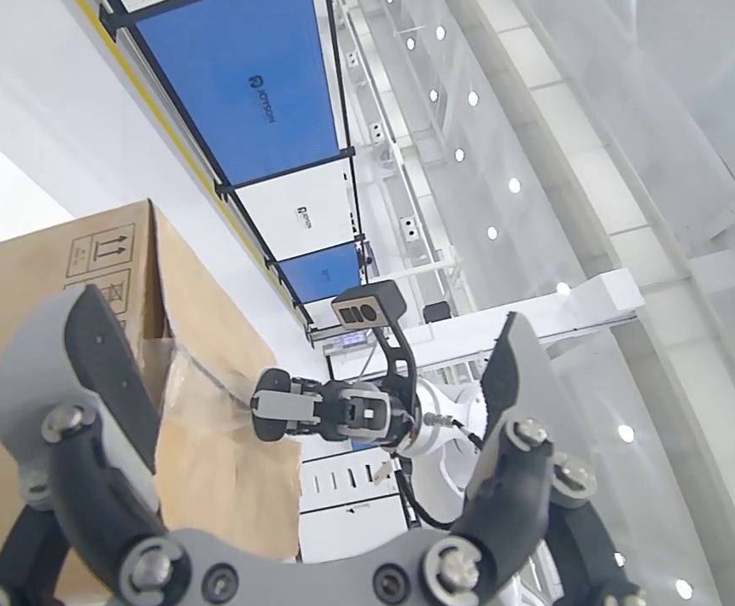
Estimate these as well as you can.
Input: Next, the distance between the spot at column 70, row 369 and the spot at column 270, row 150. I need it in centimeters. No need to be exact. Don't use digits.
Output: three hundred nine centimetres
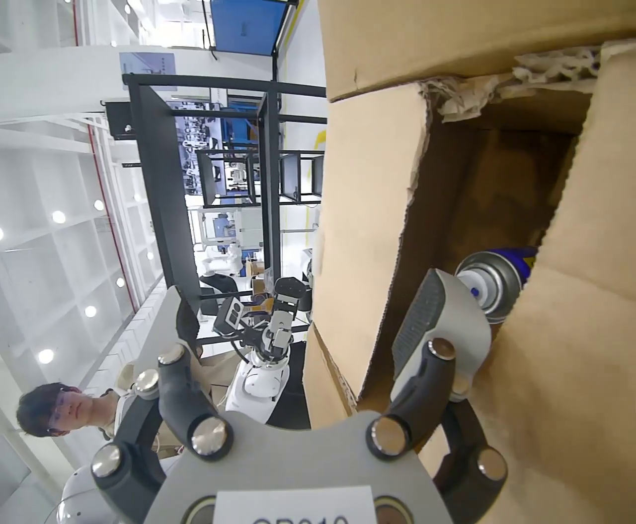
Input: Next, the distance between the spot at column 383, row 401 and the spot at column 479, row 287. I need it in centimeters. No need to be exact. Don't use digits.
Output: thirteen centimetres
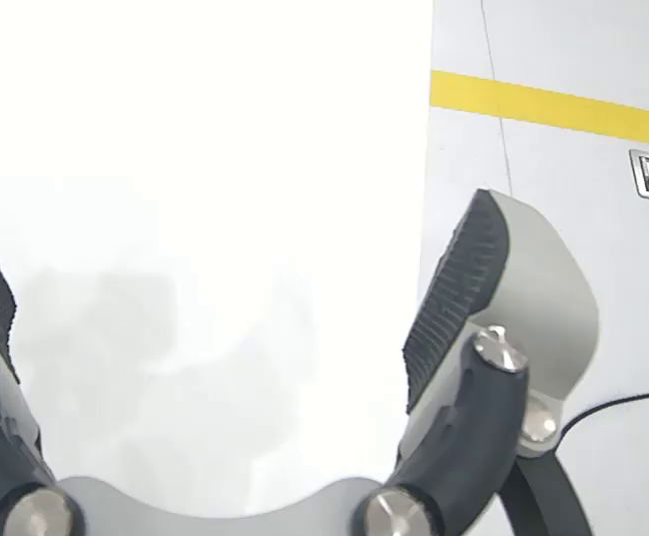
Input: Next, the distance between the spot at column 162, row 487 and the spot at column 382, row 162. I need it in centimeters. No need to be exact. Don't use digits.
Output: eighteen centimetres
